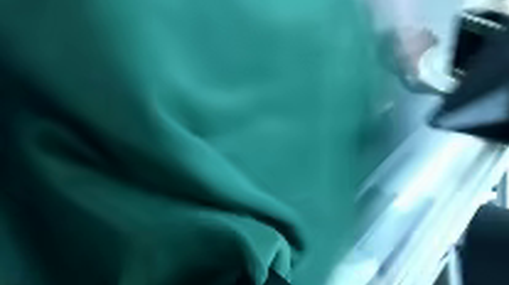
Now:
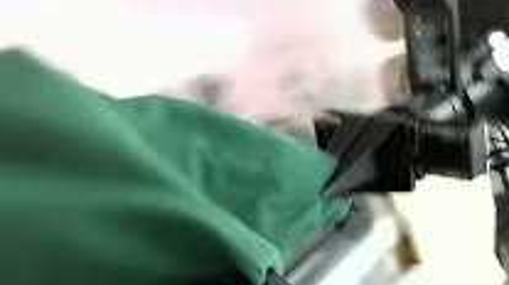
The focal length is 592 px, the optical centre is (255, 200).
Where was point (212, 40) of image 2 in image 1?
out of view
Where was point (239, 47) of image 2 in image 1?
out of view
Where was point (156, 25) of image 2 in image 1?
out of view
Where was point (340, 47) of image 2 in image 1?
out of view
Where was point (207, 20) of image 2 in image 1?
out of view
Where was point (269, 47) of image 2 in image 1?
out of view
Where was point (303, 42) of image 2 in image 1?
out of view
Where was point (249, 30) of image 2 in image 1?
out of view
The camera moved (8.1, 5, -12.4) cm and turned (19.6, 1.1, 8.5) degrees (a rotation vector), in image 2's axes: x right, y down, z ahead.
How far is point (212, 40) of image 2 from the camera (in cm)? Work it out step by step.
Same point in image 1: out of view, so can't triangulate
Depth by eye ≈ 64.0 cm
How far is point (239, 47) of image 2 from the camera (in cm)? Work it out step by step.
Same point in image 1: out of view, so can't triangulate
Depth by eye ≈ 67.5 cm
